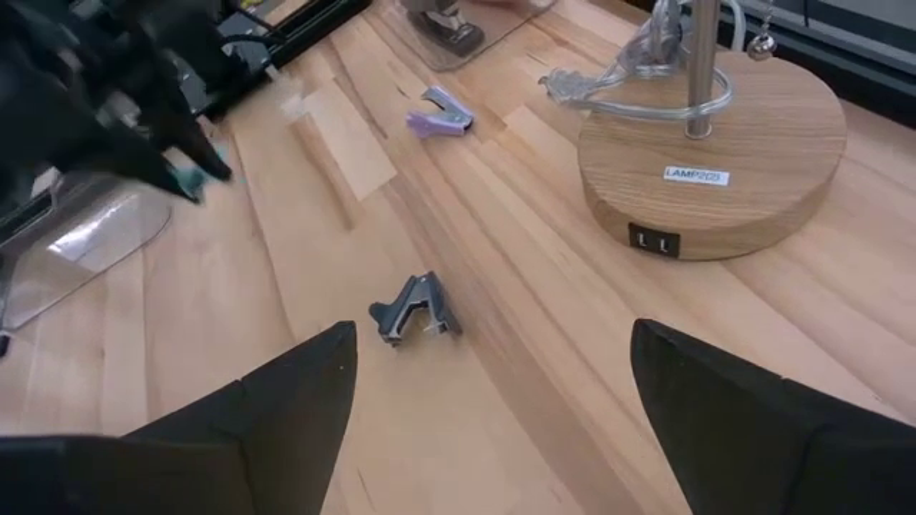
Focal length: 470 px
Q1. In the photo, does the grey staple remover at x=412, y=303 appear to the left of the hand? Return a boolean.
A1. True

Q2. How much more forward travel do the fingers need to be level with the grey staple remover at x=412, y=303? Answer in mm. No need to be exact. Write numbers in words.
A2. One hundred eighty-one millimetres

